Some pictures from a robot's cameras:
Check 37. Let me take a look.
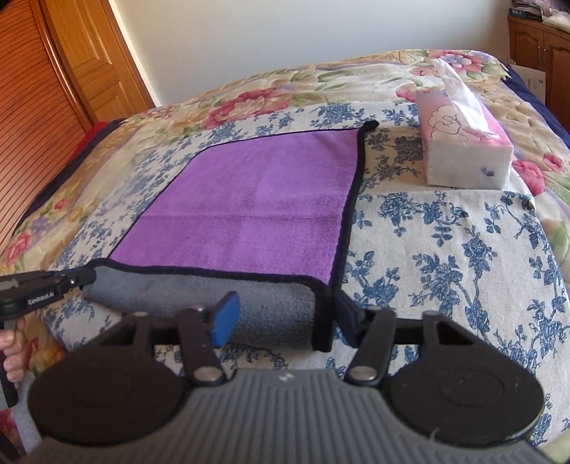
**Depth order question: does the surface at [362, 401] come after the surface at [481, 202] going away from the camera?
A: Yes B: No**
B

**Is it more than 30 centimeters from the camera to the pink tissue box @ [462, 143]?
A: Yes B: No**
B

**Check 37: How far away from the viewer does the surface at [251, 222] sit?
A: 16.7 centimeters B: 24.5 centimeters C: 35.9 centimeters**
B

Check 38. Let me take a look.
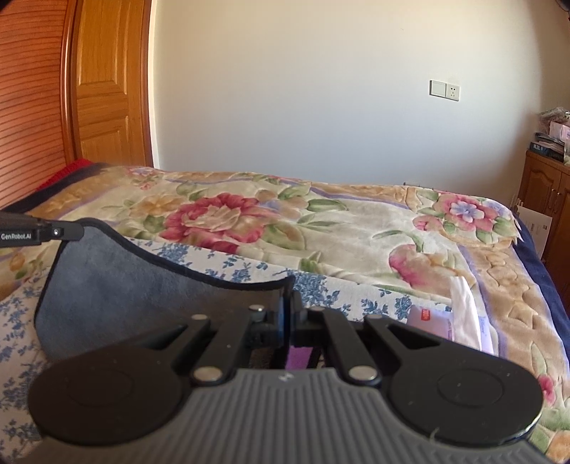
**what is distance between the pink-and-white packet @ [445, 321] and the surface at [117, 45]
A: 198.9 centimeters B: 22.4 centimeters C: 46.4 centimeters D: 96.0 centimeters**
A

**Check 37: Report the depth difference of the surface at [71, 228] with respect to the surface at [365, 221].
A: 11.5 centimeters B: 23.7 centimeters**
B

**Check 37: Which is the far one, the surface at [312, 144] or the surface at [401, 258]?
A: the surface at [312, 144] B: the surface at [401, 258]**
A

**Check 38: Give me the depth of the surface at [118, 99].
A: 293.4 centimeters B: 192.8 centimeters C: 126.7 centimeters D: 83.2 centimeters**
C

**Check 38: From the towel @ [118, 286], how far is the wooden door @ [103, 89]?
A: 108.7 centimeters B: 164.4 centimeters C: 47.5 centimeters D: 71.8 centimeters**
B

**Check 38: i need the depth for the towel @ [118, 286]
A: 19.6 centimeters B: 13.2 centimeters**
A

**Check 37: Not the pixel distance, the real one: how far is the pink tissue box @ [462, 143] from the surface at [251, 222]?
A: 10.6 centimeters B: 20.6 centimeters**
B

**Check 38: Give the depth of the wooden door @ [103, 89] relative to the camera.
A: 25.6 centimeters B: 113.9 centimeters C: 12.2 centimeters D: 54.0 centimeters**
B

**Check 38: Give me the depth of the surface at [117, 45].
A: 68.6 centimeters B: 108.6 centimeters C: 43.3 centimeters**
B

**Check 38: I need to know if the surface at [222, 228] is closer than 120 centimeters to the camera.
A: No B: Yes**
B

